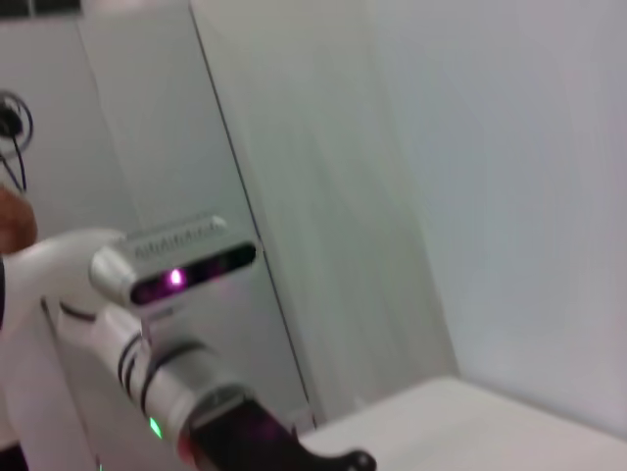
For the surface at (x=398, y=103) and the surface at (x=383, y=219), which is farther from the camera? surface at (x=383, y=219)
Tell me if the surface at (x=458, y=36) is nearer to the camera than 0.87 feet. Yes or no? no
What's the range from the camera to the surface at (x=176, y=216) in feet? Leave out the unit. 5.3
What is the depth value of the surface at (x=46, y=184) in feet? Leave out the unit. 4.9
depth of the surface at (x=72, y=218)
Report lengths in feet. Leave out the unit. 5.0
